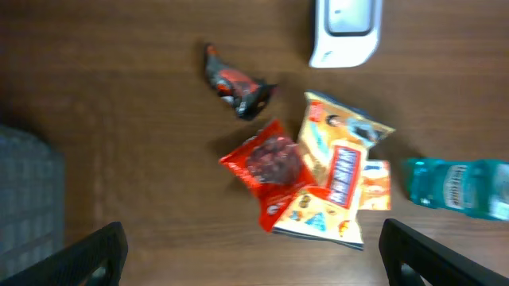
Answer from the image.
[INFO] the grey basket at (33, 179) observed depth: 31 centimetres.
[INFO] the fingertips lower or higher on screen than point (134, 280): Higher.
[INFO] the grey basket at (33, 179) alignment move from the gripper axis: Left by 27 centimetres; down by 11 centimetres.
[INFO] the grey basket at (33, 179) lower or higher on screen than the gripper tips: Higher.
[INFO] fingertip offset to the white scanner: Right by 13 centimetres; up by 7 centimetres; forward by 33 centimetres.
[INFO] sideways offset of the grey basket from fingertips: Left by 27 centimetres.
